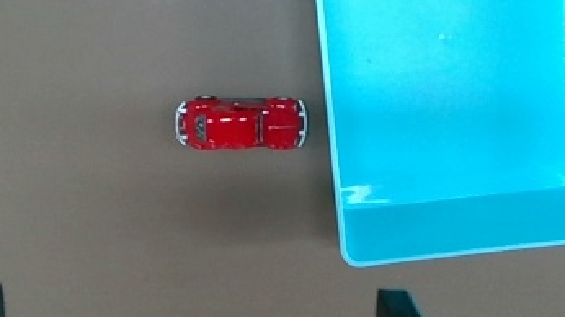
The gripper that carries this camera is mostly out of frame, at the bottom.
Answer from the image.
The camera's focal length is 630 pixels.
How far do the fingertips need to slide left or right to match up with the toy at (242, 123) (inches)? right 0.7 in
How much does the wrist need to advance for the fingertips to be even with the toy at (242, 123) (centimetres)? 37.1 cm
